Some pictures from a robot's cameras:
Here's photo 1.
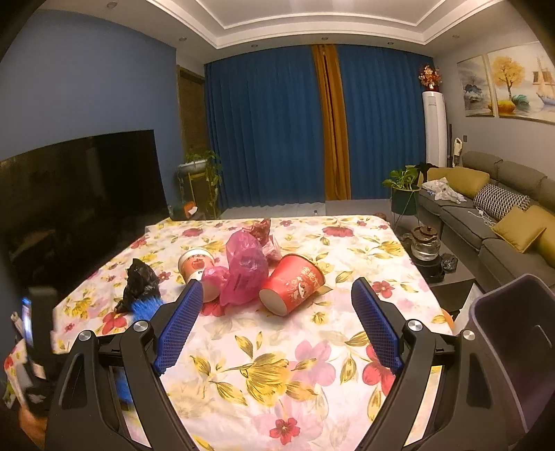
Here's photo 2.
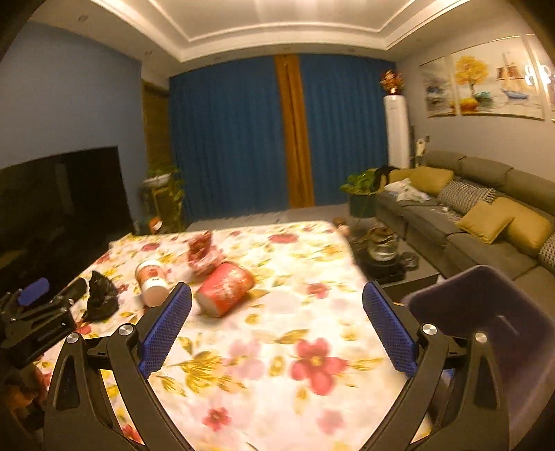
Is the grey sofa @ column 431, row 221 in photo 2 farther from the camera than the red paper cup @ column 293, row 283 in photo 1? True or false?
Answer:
True
